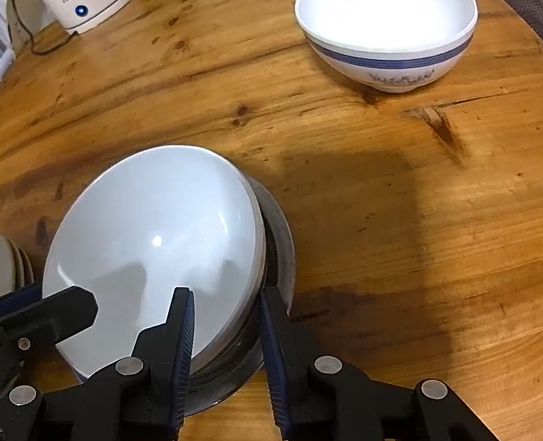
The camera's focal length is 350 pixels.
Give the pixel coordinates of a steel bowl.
[278, 242]
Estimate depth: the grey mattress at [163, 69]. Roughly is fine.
Not visible
